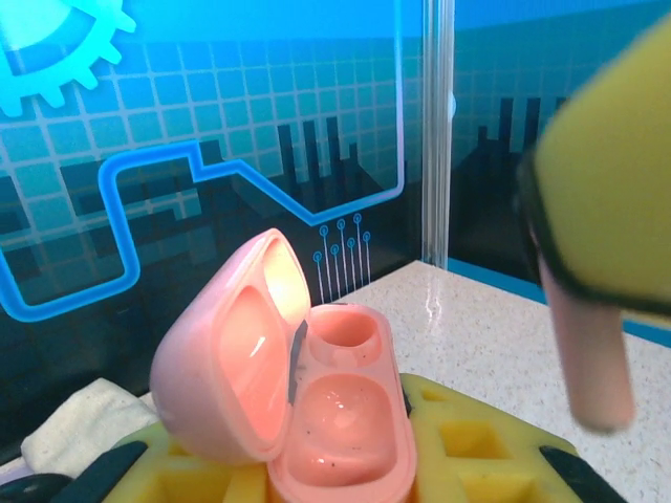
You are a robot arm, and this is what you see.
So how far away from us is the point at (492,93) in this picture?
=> 659 mm
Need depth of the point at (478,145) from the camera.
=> 706 mm
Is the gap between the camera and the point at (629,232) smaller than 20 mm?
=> No
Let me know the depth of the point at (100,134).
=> 423 mm
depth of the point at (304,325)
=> 91 mm
